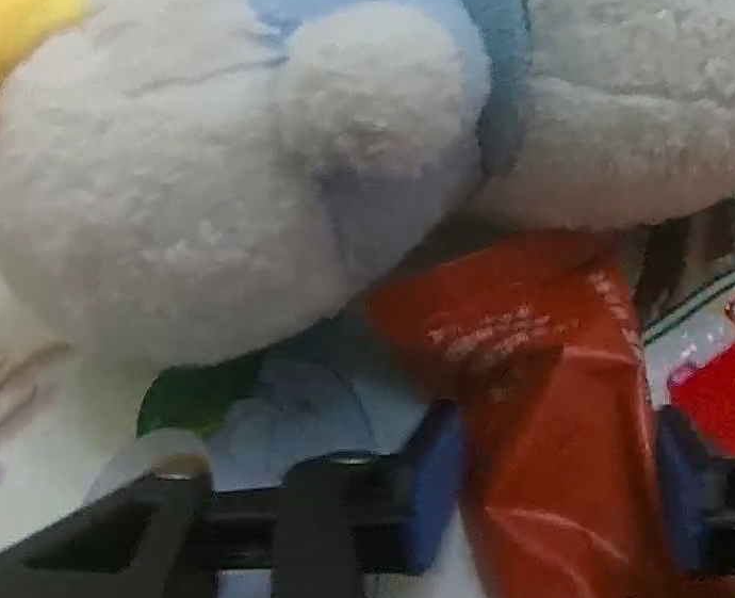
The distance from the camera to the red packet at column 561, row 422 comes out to 5.7 inches.
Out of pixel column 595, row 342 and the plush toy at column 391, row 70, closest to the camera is the plush toy at column 391, row 70.
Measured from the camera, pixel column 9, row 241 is 5.3 inches away.
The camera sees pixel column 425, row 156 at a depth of 5.2 inches.
